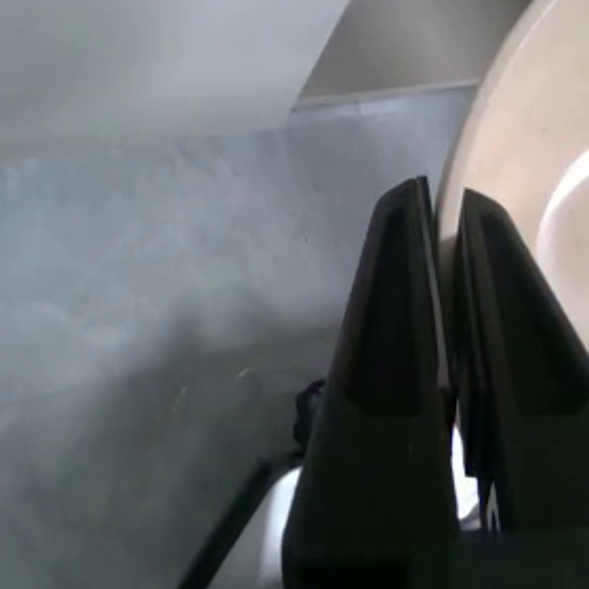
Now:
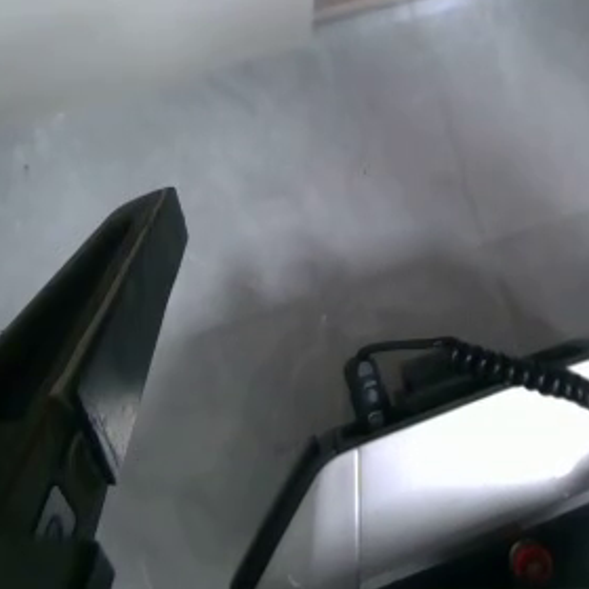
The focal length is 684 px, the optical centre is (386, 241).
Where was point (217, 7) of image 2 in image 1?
[229, 89]
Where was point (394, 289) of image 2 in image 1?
[322, 346]
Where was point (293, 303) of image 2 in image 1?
[230, 352]
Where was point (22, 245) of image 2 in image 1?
out of view
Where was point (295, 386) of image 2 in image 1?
[224, 428]
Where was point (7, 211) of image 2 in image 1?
out of view
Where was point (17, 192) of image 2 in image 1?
out of view
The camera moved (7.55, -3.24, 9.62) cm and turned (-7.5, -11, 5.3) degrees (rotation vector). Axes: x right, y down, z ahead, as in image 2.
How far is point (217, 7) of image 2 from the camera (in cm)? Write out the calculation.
Same point in image 1: (229, 89)
Lens distortion: small
Without the rotation = (229, 89) rotated by (7.5, 11, -5.3) degrees = (342, 7)
Parallax in x = 342 - 217 = 125 px
Pixels from centre = 342 - 386 = -44 px
Depth = (focal length · move right - pixels from centre · move ahead) / parallax = (684 · 7.55 - (-44) · 9.62) / 125 = (5164.2 - (-423.28)) / 125 = 5587.48 / 125 = 44.7 cm
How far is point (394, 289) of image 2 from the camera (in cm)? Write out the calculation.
Same point in image 1: (322, 346)
Lens distortion: small
Without the rotation = (322, 346) rotated by (7.5, 11, -5.3) degrees = (459, 255)
Parallax in x = 459 - 394 = 65 px
Pixels from centre = 459 - 386 = 73 px
Depth = (focal length · move right - pixels from centre · move ahead) / parallax = (684 · 7.55 - 73 · 9.62) / 65 = (5164.2 - 702.26) / 65 = 4461.94 / 65 = 68.6 cm
